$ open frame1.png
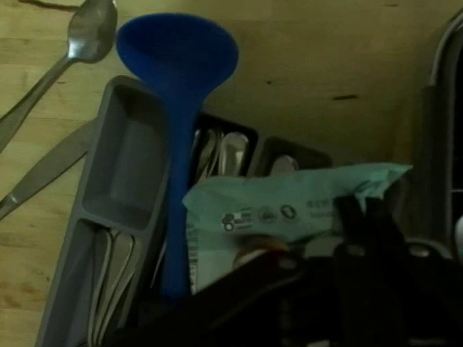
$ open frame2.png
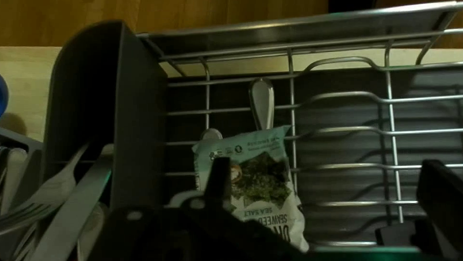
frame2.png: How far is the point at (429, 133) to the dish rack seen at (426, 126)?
About 0.007 m
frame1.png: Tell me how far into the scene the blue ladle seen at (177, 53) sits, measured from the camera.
About 0.370 m
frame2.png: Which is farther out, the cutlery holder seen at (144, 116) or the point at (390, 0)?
The point at (390, 0)
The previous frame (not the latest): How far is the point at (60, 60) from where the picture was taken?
About 0.450 m
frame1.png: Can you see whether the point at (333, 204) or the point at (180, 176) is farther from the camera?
The point at (180, 176)
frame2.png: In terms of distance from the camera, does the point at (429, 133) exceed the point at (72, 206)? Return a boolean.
True
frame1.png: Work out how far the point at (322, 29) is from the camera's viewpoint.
About 0.411 m
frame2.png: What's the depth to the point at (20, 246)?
About 0.407 m
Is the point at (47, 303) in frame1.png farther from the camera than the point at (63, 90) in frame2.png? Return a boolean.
True
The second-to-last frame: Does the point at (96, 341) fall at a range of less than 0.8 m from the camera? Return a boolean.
True
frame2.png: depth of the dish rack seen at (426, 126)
About 0.320 m
